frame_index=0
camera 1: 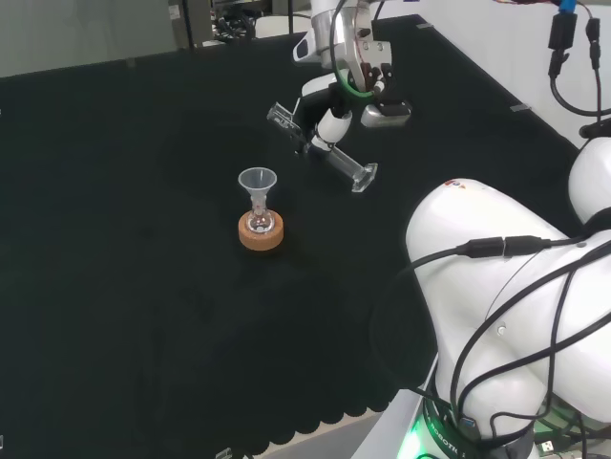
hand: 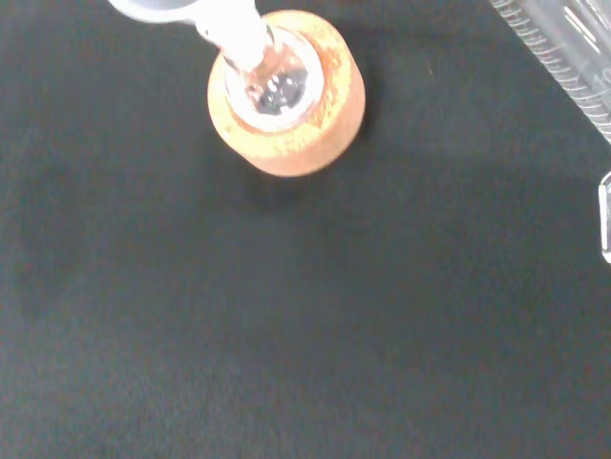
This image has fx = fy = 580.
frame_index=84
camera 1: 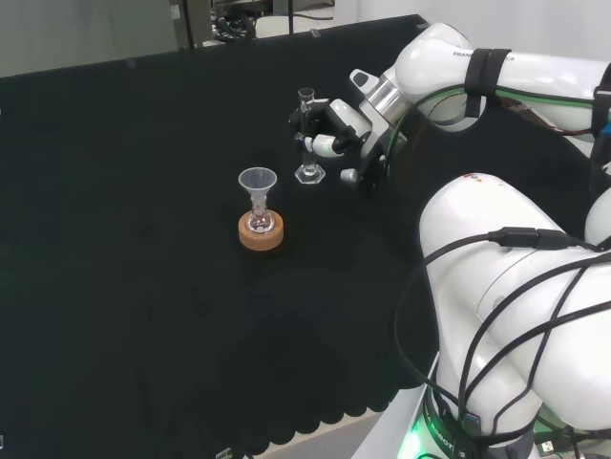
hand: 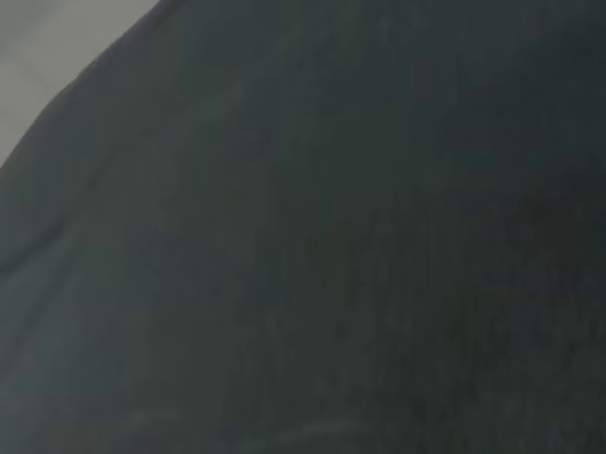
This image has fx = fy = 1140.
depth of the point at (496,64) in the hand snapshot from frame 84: 31.4 cm
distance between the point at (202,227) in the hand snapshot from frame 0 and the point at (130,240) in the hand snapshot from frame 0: 4.8 cm
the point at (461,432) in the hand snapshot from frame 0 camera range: 27.2 cm
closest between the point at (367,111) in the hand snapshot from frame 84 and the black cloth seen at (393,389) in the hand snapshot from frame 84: the black cloth seen at (393,389) in the hand snapshot from frame 84
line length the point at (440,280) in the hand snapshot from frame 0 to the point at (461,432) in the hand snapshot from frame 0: 7.1 cm
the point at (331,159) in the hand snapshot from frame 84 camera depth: 35.5 cm
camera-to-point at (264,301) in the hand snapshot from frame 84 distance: 31.5 cm
